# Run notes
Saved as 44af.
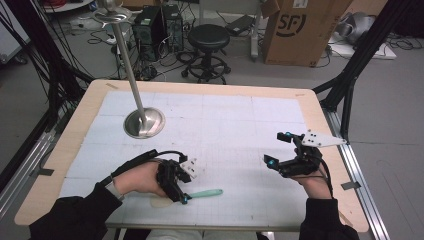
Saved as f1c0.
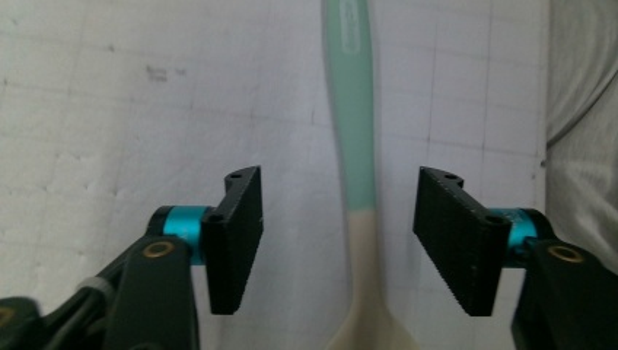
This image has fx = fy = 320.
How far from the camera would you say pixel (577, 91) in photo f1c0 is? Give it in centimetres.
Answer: 21
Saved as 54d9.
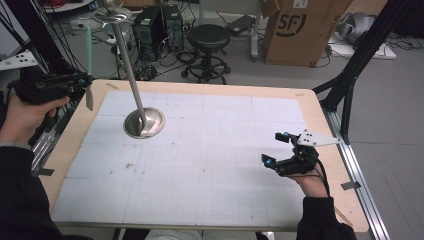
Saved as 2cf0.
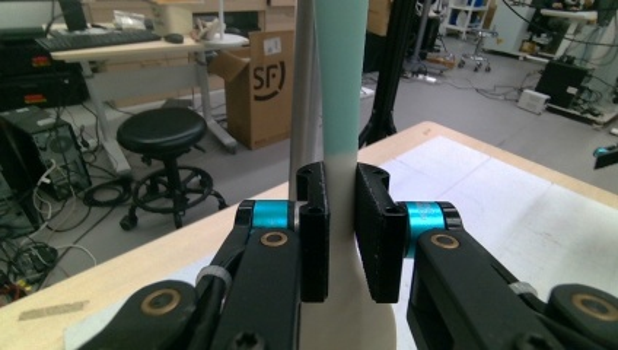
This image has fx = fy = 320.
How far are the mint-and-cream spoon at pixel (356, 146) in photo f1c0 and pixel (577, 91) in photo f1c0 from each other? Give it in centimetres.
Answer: 19
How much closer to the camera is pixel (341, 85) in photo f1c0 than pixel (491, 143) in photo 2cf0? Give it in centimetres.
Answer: 197
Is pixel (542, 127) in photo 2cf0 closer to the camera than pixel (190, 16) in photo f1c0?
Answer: nope
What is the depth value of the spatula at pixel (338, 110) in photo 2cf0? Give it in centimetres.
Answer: 9
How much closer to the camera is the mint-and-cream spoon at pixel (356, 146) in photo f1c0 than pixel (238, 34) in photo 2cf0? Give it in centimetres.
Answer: 143
